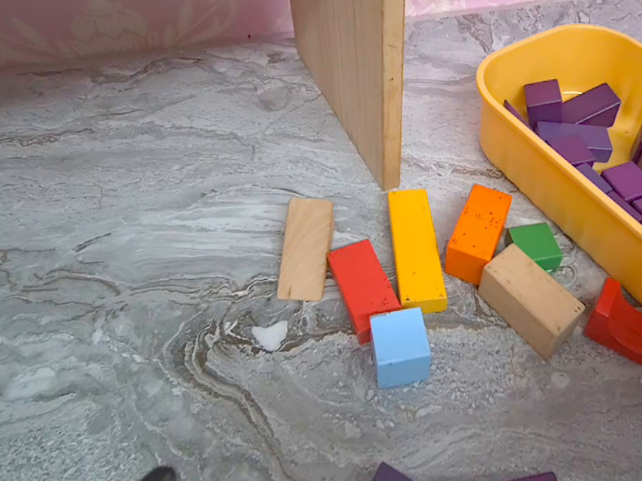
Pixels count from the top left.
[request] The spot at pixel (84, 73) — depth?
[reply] approximately 512 mm
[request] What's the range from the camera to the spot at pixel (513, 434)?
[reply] approximately 274 mm
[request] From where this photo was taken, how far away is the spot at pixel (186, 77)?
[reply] approximately 498 mm
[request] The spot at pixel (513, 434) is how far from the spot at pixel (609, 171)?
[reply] approximately 191 mm
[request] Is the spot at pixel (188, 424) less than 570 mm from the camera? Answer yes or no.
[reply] yes
